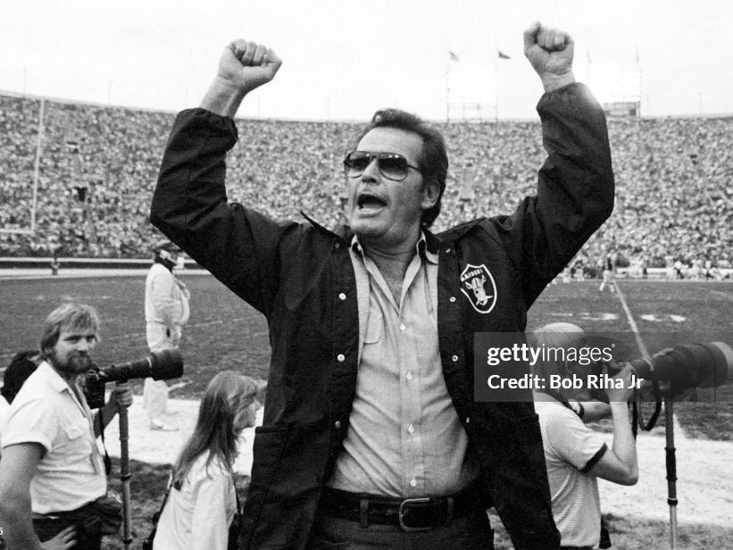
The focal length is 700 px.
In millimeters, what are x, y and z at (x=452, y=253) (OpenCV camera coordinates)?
(246, -63, 2002)

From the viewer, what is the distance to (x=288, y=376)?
1.83 m

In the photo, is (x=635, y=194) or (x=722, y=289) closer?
(x=722, y=289)

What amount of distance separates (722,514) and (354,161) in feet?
12.5

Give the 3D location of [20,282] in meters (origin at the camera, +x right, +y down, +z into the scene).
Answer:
(-12.23, 0.27, 25.03)

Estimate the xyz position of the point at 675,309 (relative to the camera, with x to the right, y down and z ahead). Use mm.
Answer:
(8296, 923, 18570)

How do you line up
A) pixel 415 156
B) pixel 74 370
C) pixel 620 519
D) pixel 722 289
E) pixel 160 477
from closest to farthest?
1. pixel 415 156
2. pixel 74 370
3. pixel 620 519
4. pixel 160 477
5. pixel 722 289

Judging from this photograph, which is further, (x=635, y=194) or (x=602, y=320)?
(x=635, y=194)

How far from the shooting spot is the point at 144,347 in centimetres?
1140

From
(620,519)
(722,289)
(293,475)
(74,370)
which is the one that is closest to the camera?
(293,475)

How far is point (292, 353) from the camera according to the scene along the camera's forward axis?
184 centimetres

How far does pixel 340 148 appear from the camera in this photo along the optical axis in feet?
169

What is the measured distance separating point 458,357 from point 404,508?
409 mm

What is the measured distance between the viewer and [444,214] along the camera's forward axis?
4504cm

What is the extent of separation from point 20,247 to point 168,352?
116 feet

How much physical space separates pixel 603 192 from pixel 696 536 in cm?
314

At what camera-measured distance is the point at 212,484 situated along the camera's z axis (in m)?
2.85

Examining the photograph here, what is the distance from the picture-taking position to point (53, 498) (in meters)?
2.96

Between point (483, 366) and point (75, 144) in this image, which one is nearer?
point (483, 366)

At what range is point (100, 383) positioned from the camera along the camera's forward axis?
9.46ft

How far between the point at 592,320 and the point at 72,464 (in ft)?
47.0

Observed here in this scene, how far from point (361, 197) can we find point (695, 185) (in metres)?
46.6

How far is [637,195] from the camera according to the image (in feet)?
144
